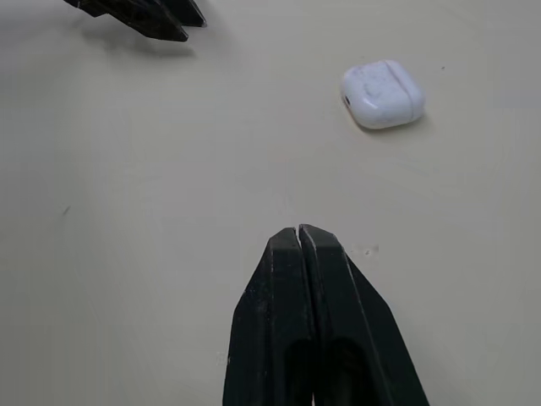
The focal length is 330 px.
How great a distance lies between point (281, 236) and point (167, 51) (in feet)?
0.733

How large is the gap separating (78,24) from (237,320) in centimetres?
31.4

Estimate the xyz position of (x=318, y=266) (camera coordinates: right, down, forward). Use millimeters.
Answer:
(10, 13, 70)

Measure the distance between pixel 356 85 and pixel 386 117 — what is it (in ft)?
0.095

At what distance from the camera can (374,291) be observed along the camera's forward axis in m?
0.068

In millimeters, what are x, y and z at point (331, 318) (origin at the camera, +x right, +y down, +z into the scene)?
(11, 21, 60)

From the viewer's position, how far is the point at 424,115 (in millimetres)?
213

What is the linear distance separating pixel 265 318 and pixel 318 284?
1.3 centimetres

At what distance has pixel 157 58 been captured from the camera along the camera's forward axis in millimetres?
248

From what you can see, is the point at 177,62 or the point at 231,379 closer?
the point at 231,379

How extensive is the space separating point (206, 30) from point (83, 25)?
10.5 cm

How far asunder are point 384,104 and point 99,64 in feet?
0.691

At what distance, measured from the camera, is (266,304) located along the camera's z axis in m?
0.065

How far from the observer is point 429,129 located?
207 millimetres

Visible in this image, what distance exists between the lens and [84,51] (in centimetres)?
25.5

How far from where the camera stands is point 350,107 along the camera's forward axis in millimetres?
213

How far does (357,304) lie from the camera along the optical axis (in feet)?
0.209

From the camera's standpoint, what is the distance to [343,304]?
0.063 metres

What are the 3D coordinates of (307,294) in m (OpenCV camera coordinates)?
(0.007, 0.018, 0.066)
